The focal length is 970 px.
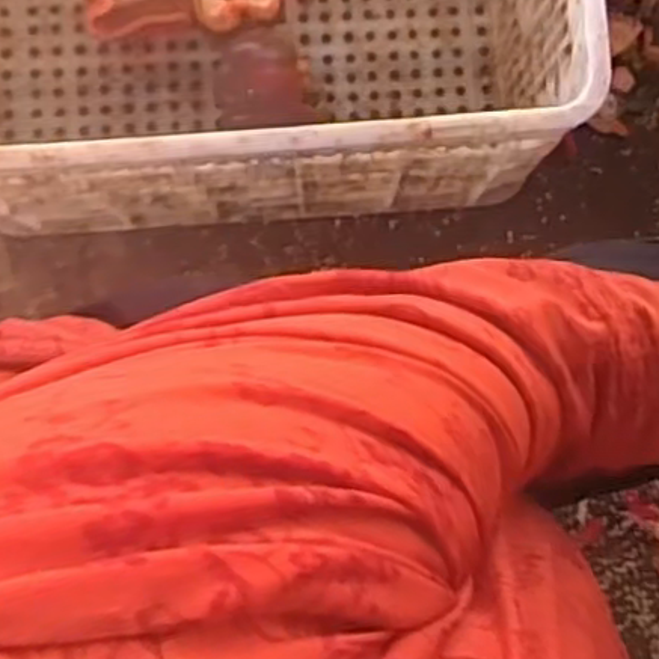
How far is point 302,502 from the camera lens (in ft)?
0.600

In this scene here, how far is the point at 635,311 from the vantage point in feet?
1.166

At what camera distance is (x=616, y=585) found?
3.057ft

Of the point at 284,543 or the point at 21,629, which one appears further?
the point at 284,543

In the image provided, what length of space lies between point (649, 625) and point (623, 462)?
0.642m

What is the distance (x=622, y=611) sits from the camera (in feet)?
3.064

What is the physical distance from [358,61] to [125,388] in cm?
80.6

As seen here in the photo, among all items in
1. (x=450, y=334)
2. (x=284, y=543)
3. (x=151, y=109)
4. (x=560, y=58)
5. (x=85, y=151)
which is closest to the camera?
(x=284, y=543)

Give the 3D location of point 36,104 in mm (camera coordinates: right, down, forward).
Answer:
(-280, -216, 942)

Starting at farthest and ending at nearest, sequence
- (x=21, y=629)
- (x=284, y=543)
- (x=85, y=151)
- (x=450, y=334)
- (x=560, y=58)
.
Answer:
(x=560, y=58) > (x=85, y=151) > (x=450, y=334) > (x=284, y=543) > (x=21, y=629)

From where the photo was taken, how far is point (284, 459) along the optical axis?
0.188 meters

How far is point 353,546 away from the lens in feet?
0.614

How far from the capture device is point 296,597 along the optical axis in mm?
171

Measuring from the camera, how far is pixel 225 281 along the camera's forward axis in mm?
947

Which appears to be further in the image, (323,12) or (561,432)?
(323,12)

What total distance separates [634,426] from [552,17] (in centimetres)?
48.3

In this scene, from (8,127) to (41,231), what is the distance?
0.357 ft

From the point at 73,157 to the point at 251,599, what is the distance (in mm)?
535

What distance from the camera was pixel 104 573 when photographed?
151 millimetres

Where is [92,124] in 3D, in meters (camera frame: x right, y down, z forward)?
(-0.228, -0.199, 0.944)

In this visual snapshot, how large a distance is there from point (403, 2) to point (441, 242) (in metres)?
0.246

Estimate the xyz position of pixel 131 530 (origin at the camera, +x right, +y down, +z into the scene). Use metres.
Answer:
(-0.031, 0.032, 0.160)

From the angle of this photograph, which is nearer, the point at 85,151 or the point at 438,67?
the point at 85,151
